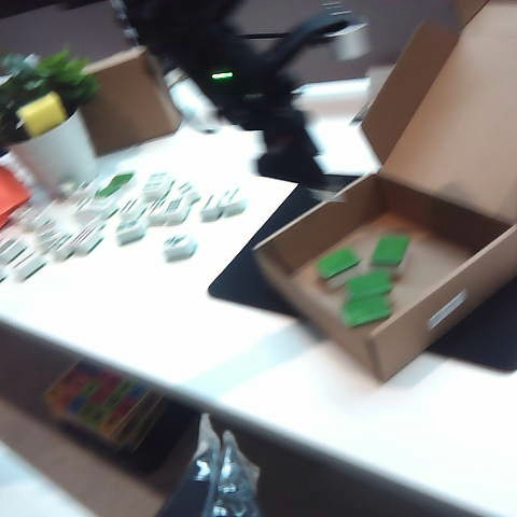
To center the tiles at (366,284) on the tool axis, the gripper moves 4.2 inches right and 8.1 inches down.
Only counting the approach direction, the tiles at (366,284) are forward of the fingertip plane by 14.0 inches.
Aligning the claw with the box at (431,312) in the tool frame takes 5.9 inches right and 7.3 inches down.
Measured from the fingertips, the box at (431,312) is 14.5 inches away.
